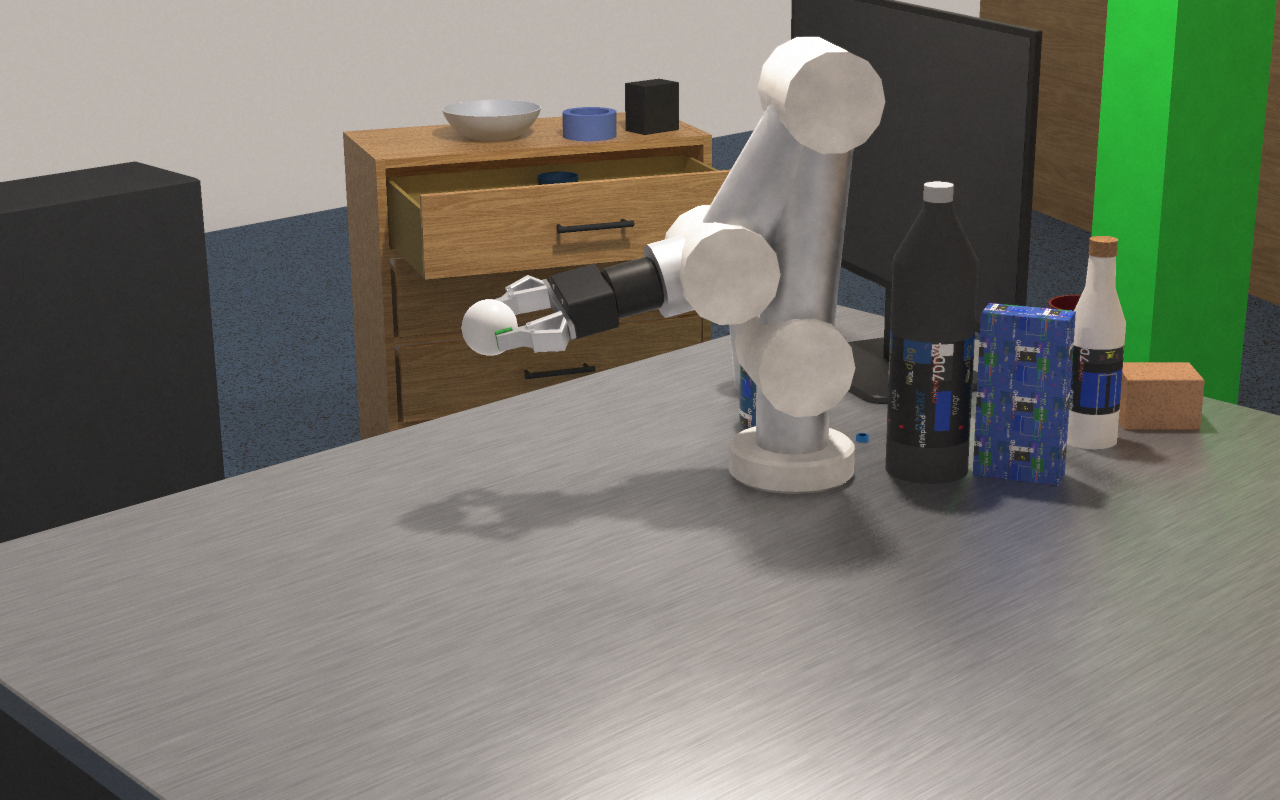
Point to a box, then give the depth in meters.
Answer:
(1161,396), 2.133 meters

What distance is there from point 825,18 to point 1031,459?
0.704 metres

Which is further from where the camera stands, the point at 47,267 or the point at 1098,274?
the point at 47,267

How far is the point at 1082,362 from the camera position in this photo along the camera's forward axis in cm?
206.2

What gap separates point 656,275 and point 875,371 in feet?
1.645

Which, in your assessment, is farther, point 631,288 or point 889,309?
point 889,309

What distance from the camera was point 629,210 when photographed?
11.055 feet

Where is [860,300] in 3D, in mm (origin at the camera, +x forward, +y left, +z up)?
(5739, -671, 303)

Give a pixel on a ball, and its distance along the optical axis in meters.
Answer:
(486, 325), 1.886 meters

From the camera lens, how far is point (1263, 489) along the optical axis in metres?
1.967

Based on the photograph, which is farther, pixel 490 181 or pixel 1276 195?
pixel 1276 195

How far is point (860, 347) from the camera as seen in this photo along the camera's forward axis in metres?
2.427

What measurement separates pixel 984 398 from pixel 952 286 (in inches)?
5.31

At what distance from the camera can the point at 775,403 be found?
6.352ft

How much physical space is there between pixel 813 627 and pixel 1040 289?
436.0 cm

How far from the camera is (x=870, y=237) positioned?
2353mm

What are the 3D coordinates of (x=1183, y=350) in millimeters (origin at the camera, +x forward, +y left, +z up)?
(3359, -968, 88)

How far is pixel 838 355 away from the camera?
193.2 centimetres

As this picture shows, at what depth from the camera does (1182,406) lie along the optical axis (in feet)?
7.008
